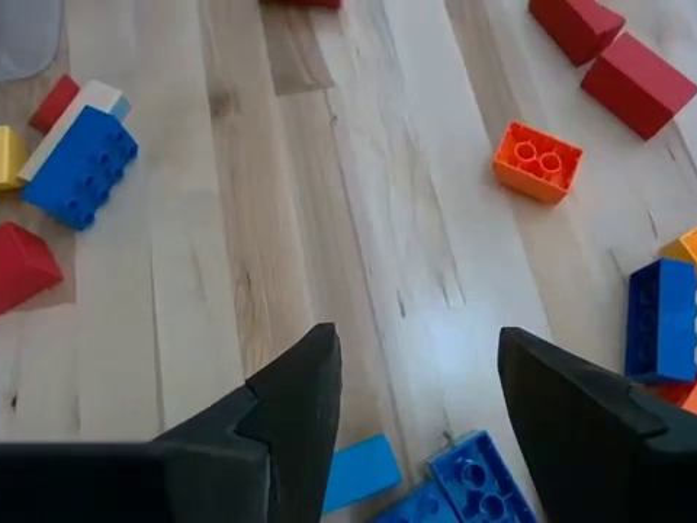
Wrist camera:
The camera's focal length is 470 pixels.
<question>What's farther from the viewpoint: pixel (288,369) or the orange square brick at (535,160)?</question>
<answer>orange square brick at (535,160)</answer>
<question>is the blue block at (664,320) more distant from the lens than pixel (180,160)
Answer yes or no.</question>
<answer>No</answer>
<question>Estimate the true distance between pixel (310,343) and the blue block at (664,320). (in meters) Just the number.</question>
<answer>0.221</answer>
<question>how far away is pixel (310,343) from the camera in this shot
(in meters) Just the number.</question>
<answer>0.098</answer>
